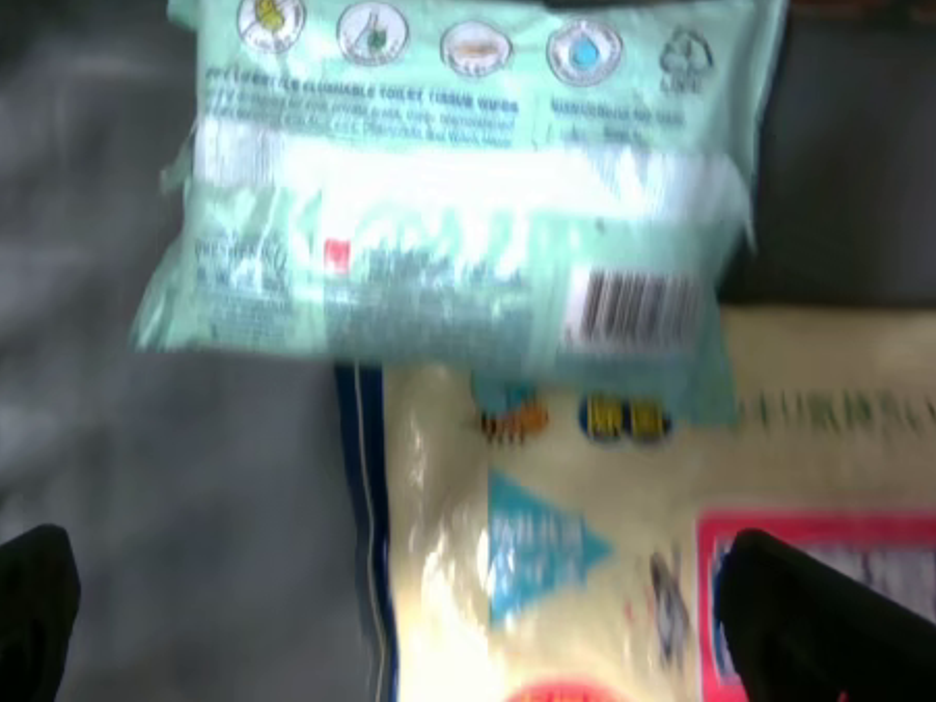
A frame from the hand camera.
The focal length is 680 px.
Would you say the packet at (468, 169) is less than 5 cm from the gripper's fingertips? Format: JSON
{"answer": false}

